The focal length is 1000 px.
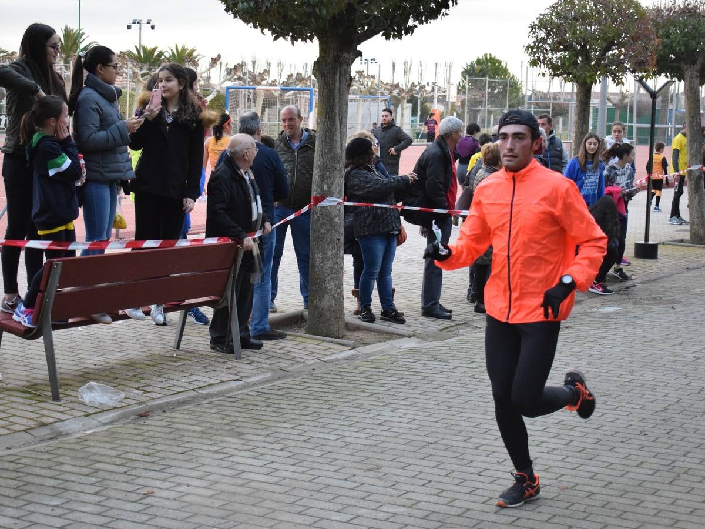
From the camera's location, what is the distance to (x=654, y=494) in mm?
5006

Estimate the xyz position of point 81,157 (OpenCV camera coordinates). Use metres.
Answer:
(-2.51, -0.99, 9.25)

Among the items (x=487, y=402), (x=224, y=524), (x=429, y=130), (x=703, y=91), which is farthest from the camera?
(x=429, y=130)

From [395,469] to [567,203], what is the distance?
1732mm

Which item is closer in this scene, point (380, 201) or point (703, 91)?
point (380, 201)

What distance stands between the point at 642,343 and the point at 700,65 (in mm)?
9305

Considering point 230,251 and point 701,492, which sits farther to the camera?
point 230,251

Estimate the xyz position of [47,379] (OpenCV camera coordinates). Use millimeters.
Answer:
(-2153, 810, 7030)

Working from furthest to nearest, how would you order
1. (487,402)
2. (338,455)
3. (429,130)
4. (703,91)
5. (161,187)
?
1. (429,130)
2. (703,91)
3. (161,187)
4. (487,402)
5. (338,455)

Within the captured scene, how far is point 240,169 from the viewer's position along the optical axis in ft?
25.6

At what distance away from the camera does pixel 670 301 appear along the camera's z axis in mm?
11246

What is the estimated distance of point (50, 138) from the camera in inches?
284

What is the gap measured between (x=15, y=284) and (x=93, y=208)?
895 mm

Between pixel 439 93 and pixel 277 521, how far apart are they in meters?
71.4

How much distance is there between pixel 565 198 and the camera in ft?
15.4

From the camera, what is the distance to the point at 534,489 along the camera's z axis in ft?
16.0

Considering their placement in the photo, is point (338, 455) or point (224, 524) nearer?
point (224, 524)

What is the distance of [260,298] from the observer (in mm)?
8548

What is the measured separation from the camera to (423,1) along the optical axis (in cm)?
832

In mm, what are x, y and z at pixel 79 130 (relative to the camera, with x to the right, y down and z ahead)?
(-2202, -1076, 8026)

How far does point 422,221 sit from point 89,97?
345cm

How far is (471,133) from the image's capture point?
18435 millimetres

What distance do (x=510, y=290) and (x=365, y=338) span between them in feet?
14.1
